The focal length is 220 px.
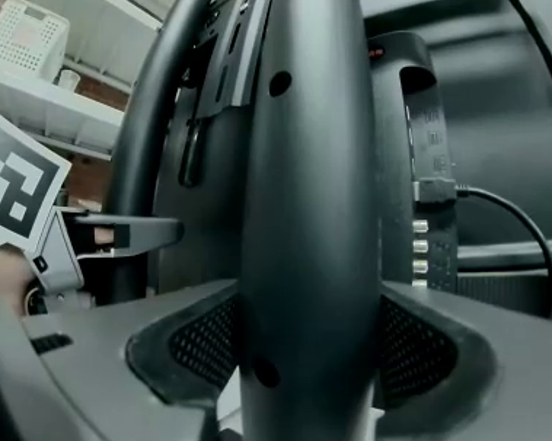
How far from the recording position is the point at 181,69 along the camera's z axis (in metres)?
0.223

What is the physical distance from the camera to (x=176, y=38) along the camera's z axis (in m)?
0.197

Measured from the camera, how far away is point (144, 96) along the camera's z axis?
0.628 feet

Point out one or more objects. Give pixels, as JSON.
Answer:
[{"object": "black cable", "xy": [538, 232]}]

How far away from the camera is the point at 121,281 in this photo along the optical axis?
17.9cm

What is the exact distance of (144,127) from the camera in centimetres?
19.4
